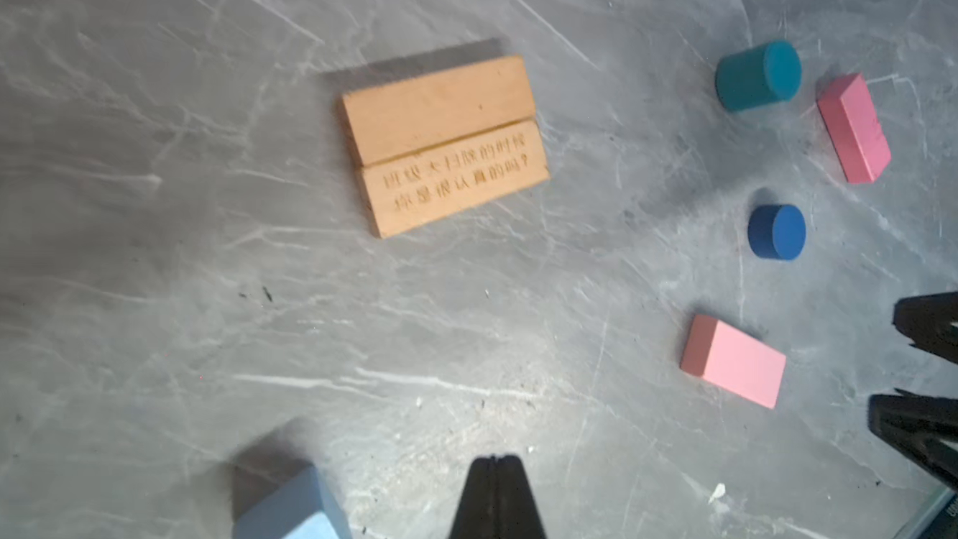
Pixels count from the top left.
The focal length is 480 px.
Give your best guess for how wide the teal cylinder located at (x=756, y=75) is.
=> 1.1 inches
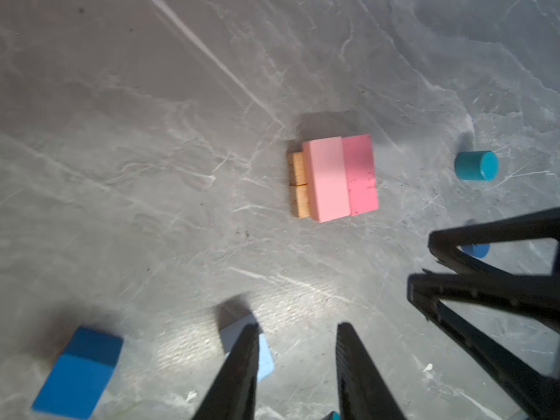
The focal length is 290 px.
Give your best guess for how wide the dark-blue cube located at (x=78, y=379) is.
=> 1.2 inches
